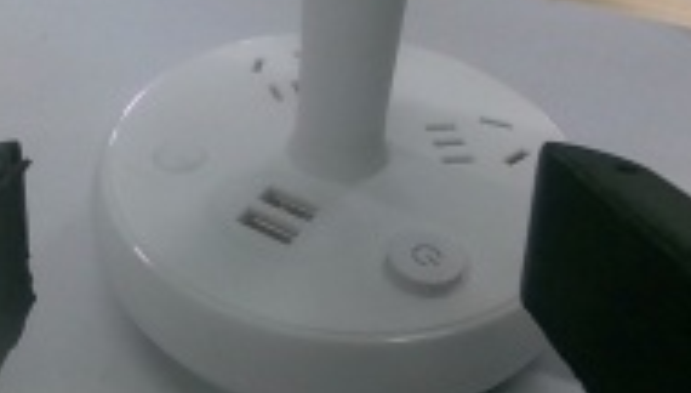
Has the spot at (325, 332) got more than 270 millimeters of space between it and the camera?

nope

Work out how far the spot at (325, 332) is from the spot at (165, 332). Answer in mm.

35 millimeters

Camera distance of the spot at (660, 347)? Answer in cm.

8.3 centimeters

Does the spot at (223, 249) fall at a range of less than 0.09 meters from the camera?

nope

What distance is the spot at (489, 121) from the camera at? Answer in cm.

20.7 centimeters

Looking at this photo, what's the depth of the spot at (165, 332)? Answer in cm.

16.3 centimeters

